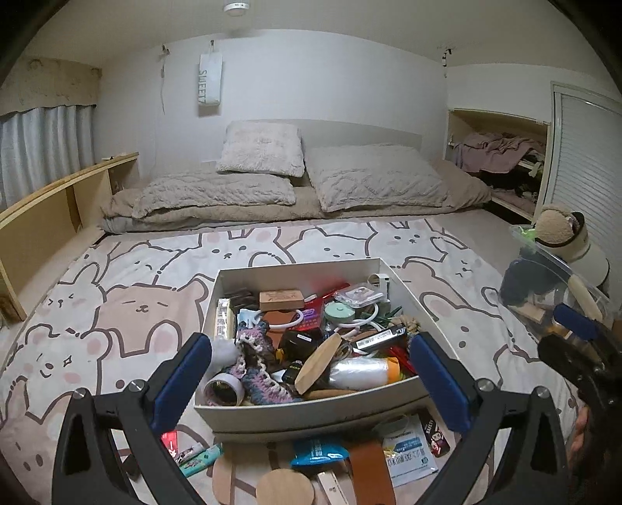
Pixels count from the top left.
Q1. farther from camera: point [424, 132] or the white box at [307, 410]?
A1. point [424, 132]

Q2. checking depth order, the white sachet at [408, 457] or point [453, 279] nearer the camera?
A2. white sachet at [408, 457]

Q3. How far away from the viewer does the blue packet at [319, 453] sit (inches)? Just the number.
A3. 8.2

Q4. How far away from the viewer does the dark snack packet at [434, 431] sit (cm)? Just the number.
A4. 23.8

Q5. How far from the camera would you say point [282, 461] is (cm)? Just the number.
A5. 22.5

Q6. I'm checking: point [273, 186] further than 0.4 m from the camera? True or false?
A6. true

